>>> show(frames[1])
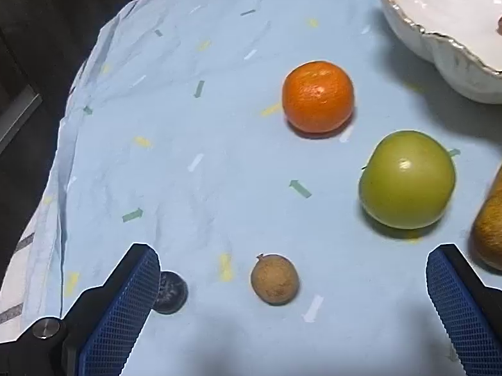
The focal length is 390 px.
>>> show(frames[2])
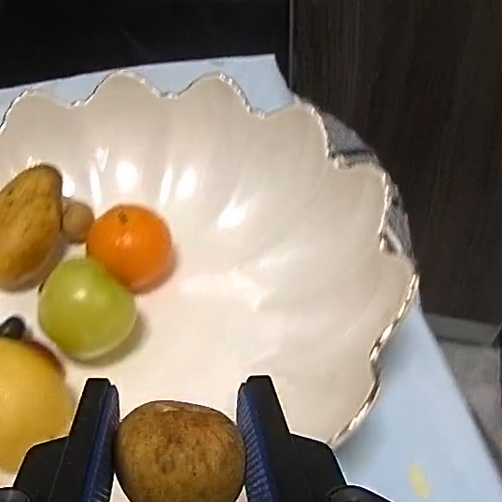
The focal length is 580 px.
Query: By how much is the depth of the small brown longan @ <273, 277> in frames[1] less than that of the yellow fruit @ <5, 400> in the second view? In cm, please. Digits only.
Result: 5.3
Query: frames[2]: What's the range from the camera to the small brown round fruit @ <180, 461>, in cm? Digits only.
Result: 9.6
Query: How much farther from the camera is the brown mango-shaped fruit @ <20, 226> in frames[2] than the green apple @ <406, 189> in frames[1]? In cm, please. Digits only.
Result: 14.2
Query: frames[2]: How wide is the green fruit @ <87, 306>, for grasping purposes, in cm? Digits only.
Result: 4.9
